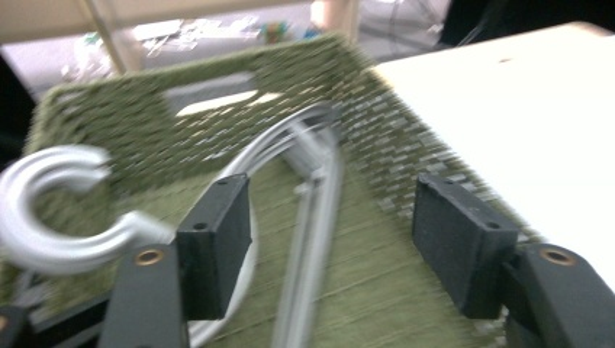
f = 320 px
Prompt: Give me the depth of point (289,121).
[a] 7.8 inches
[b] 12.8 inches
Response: b

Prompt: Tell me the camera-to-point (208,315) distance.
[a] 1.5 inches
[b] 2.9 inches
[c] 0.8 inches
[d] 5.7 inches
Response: b

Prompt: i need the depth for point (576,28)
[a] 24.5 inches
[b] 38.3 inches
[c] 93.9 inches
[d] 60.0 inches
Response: a

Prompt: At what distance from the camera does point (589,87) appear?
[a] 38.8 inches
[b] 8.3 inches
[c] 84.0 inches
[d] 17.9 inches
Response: d

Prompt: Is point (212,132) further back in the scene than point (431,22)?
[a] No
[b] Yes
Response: a

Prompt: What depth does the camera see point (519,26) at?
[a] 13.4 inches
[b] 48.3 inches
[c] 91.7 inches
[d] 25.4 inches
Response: b

